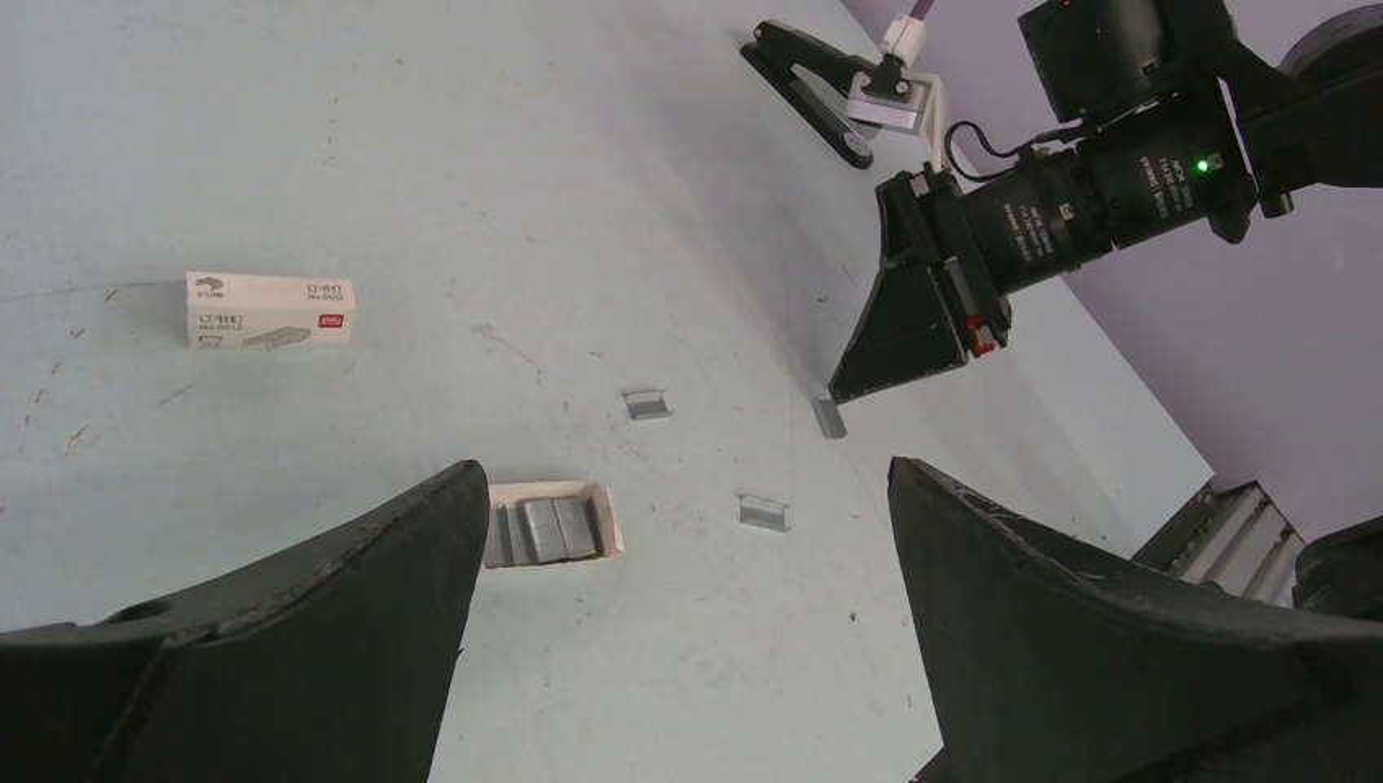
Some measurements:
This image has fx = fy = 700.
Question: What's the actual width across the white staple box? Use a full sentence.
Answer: The white staple box measures 2.9 cm across.

